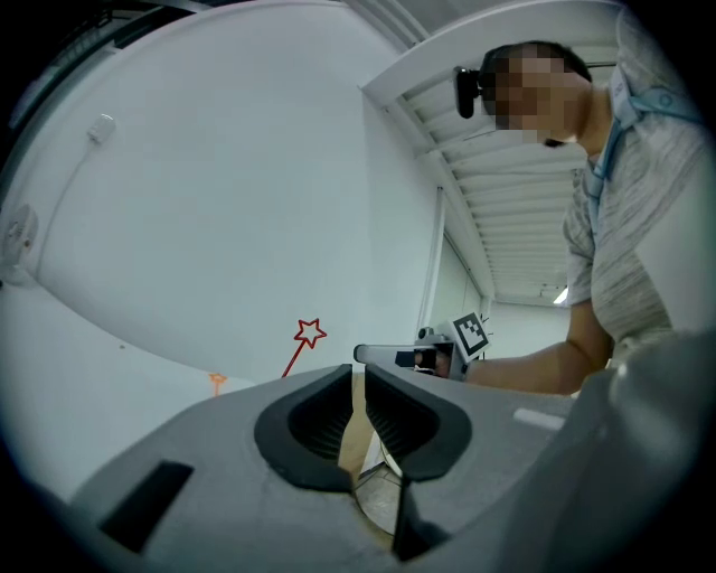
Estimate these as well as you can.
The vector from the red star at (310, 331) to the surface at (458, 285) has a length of 240.2 centimeters.
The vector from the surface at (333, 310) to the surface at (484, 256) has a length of 304.2 centimeters.
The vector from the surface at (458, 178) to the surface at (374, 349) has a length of 208.4 centimeters.
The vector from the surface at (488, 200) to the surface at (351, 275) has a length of 202.4 centimeters.
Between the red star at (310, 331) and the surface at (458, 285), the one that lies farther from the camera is the surface at (458, 285).
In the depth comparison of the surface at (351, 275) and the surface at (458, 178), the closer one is the surface at (351, 275).
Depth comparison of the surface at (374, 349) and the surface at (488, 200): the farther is the surface at (488, 200).
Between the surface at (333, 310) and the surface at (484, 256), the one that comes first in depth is the surface at (333, 310).
